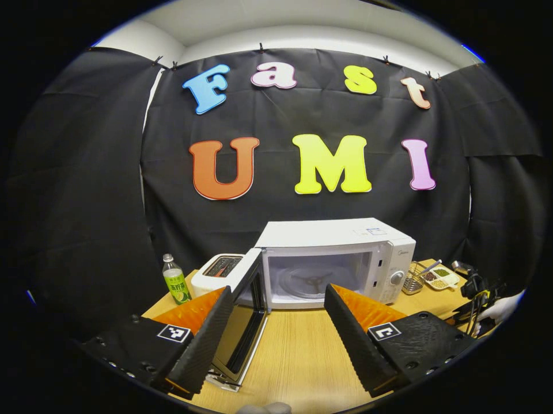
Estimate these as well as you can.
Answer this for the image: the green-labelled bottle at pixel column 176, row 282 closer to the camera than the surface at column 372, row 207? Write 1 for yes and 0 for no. 1
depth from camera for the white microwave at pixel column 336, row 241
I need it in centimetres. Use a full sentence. The distance between the lens and the white microwave at pixel column 336, row 241 is 38.2 cm.
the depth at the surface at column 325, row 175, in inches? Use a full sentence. The surface at column 325, row 175 sits 28.4 in from the camera.
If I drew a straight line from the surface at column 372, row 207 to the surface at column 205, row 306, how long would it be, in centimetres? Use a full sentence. The distance of the surface at column 372, row 207 from the surface at column 205, row 306 is about 76.4 cm.
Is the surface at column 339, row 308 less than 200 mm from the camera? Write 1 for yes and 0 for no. 1
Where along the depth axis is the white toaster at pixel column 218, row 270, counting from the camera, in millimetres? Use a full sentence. The camera is separated from the white toaster at pixel column 218, row 270 by 415 mm.
